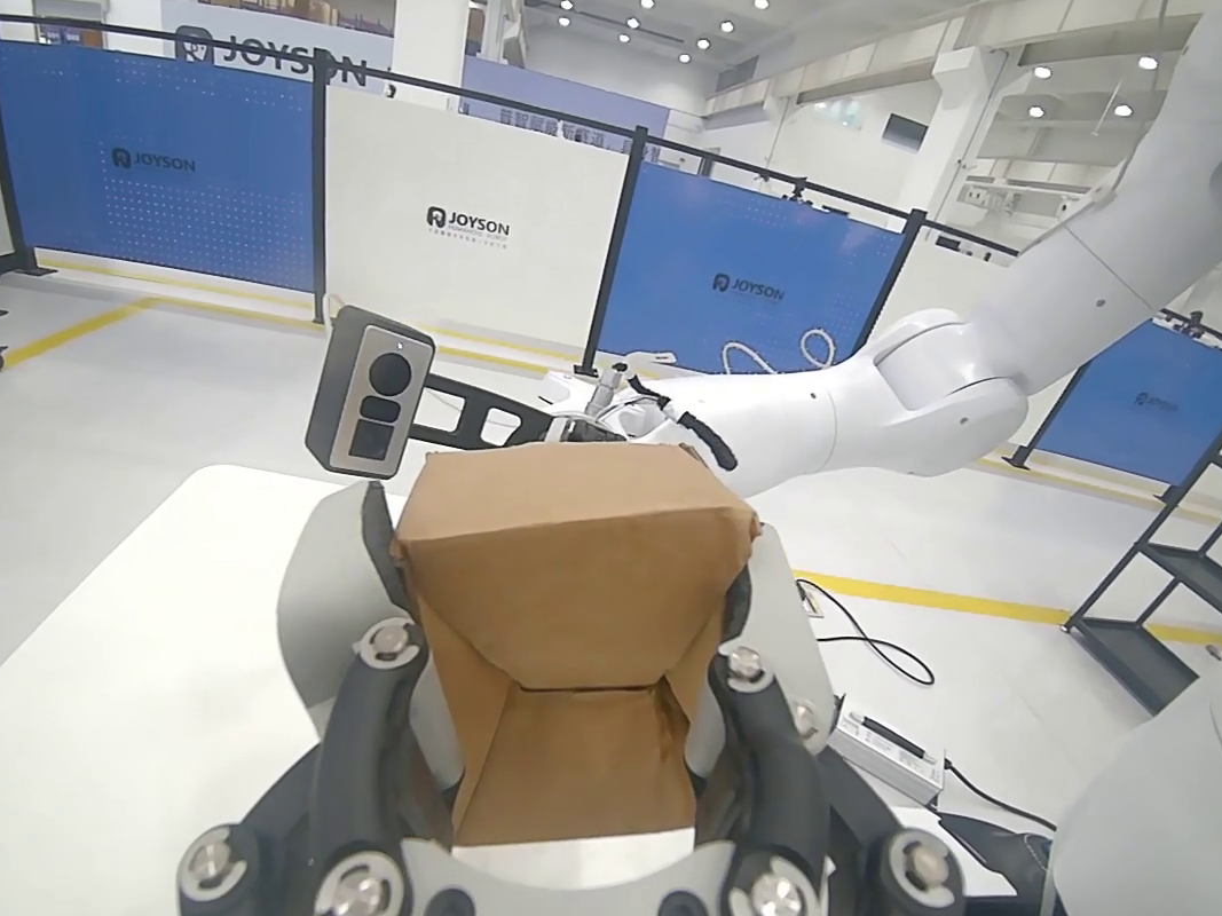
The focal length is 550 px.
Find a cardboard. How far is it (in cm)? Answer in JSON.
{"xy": [566, 574], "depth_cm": 12.0}
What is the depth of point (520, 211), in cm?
253.8
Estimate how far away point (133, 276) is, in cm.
268.9
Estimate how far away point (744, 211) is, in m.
2.55
